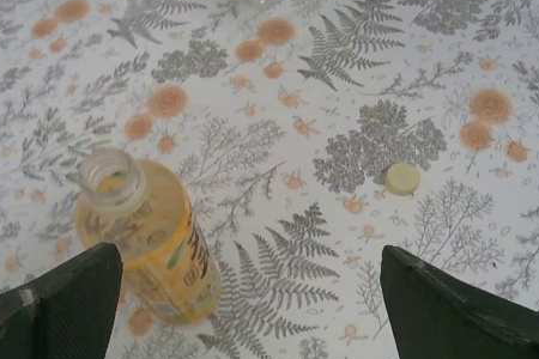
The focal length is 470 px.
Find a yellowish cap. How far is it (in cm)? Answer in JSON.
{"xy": [404, 178], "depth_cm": 42.2}
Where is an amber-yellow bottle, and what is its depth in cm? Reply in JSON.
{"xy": [153, 248], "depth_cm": 23.8}
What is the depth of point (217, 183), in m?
0.45
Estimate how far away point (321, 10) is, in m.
0.54
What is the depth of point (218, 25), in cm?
53.7
